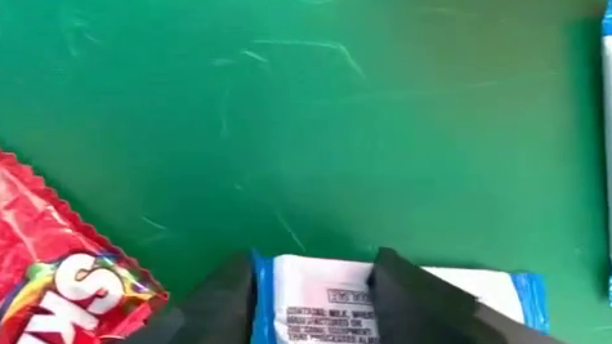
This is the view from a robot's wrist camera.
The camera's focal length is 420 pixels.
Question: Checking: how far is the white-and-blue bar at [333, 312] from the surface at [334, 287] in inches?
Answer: About 0.2 inches.

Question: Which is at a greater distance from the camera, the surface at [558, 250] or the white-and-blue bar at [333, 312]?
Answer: The surface at [558, 250], by depth.

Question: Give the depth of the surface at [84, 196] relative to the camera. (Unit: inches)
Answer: Estimated at 3.7 inches.

